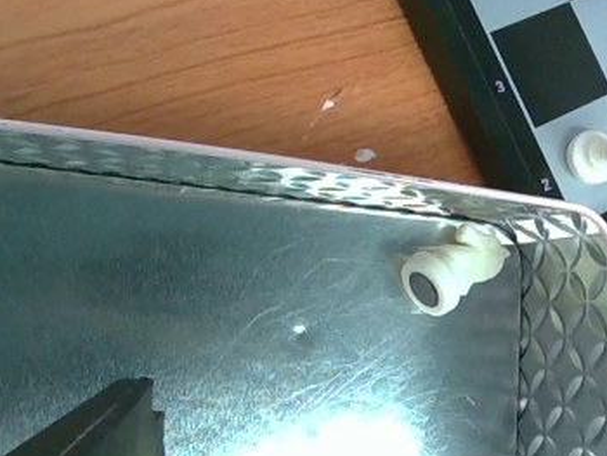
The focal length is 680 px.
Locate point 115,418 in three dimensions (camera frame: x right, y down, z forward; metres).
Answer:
(-0.021, 0.021, 0.081)

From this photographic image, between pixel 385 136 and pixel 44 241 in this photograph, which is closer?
pixel 44 241

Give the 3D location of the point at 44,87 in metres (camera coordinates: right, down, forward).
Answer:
(-0.067, -0.037, 0.181)

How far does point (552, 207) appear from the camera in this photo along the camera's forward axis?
0.154 m

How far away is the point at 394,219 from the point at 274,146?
0.040m

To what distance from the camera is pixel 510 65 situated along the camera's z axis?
193 mm

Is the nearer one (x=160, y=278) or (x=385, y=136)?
(x=160, y=278)

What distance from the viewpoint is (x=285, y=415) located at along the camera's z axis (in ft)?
0.598

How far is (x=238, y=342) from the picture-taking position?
0.596 feet

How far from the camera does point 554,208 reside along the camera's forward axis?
0.156m

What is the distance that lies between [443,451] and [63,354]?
103mm

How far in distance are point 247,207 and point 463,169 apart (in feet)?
0.222

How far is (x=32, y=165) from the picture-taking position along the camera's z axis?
17.5 centimetres

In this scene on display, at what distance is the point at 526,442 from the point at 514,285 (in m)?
0.044

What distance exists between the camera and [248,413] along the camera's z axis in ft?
0.592

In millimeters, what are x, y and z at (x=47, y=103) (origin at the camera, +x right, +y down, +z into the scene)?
(-66, -32, 181)

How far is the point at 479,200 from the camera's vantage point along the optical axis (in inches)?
6.23

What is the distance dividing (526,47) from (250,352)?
11.8 centimetres

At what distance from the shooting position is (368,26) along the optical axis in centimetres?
20.2

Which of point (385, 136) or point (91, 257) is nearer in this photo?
point (91, 257)
